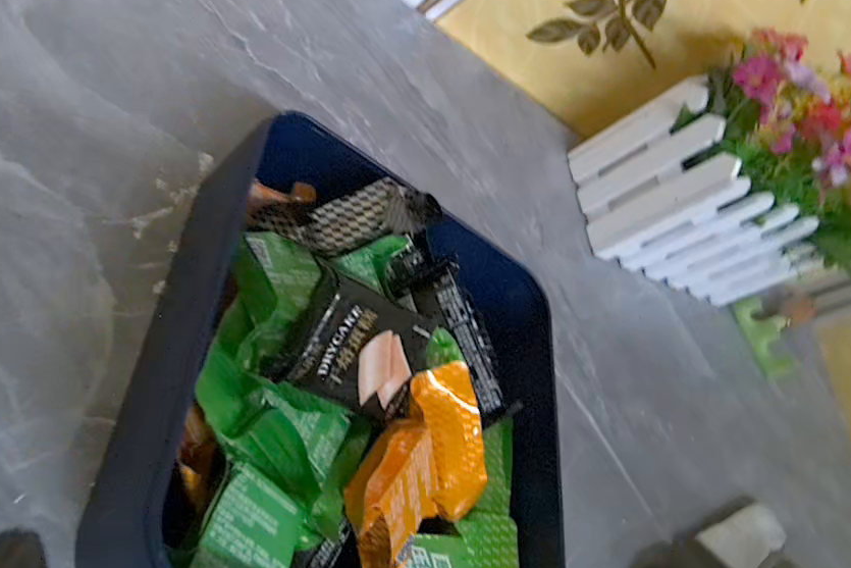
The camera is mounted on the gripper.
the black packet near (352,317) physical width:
42 mm
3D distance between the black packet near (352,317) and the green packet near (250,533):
78 mm
